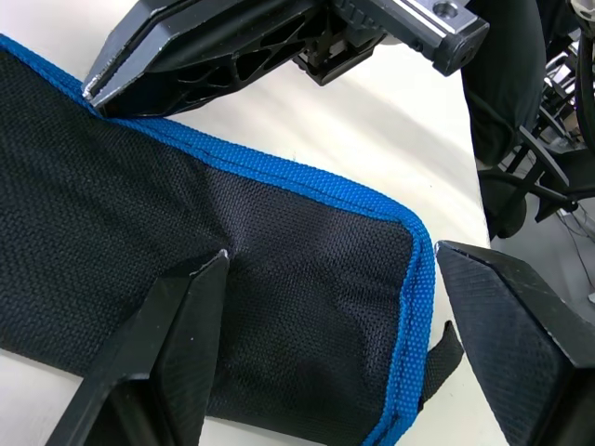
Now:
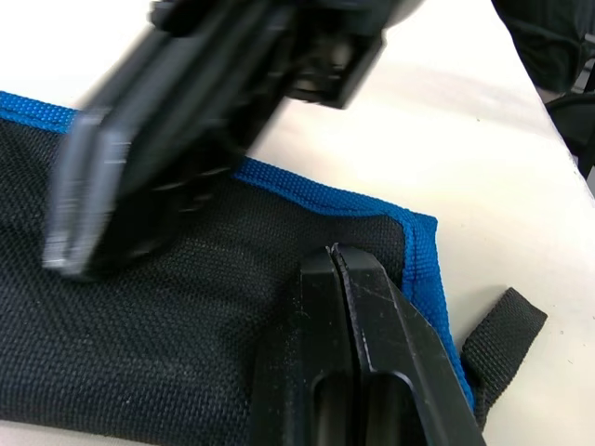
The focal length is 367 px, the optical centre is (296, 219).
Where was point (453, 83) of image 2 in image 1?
[418, 153]
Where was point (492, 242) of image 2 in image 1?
hidden
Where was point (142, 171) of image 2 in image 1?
moved
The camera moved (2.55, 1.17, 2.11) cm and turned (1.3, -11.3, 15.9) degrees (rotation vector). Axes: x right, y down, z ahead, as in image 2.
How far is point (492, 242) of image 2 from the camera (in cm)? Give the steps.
In image 1: hidden, so can't triangulate
Estimated depth ≈ 13.2 cm
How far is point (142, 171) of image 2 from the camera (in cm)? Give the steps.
In image 1: it moved, so can't triangulate
Estimated depth ≈ 7.0 cm
